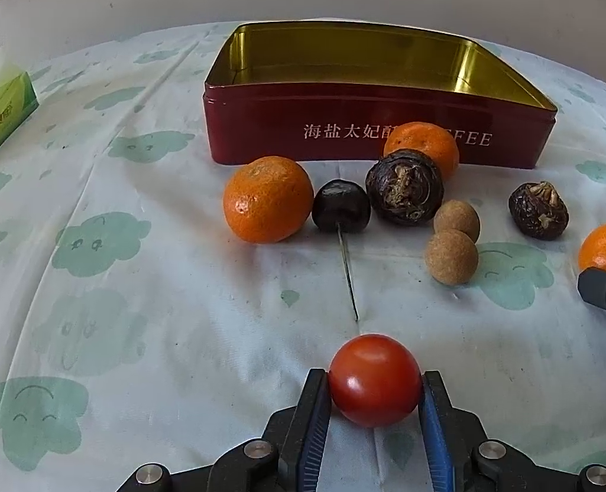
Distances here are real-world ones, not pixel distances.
How long would a straight line from the spot at pixel column 248, row 124 to the spot at pixel column 222, row 469 be? Around 175 mm.
Which is closer: the spot at pixel column 222, row 469, the spot at pixel column 227, row 88? The spot at pixel column 222, row 469.
Estimate, in the real 3D scene, the distance from the spot at pixel column 551, row 80 to the spot at pixel column 599, row 45. Around 362 mm.
Distance from the spot at pixel column 496, row 375 to the spot at pixel column 227, row 88? Around 193 mm.
